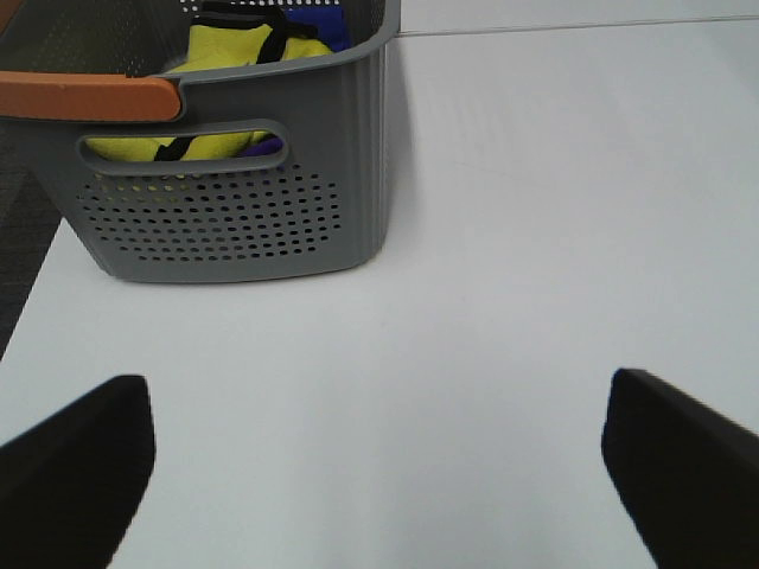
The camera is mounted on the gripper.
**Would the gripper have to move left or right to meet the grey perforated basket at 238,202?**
left

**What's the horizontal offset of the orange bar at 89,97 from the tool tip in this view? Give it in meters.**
0.140 meters to the left

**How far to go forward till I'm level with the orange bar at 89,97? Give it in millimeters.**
202 millimeters

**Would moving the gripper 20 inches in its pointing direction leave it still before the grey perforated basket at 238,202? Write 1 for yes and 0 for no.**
0

